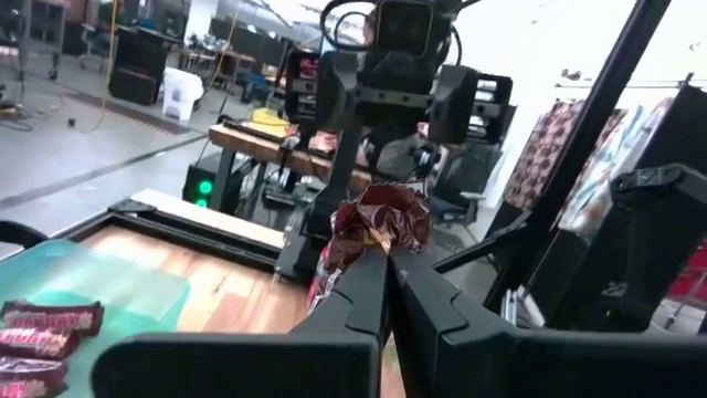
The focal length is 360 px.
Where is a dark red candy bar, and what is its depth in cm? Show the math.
Pixel: (28, 343)
Edge pixels: (38, 359), (40, 330)
Apparent span = √((40 - 38)² + (359 - 330)²) = 29 px
Physical span ≈ 2.8 cm
Depth = focal length × physical span / apparent span = 360 × 2.8 / 29 = 34.8 cm
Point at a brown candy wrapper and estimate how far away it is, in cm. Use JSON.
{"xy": [383, 220], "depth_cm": 11.4}
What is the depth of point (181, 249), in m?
0.637
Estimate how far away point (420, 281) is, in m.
0.080
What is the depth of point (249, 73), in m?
5.122
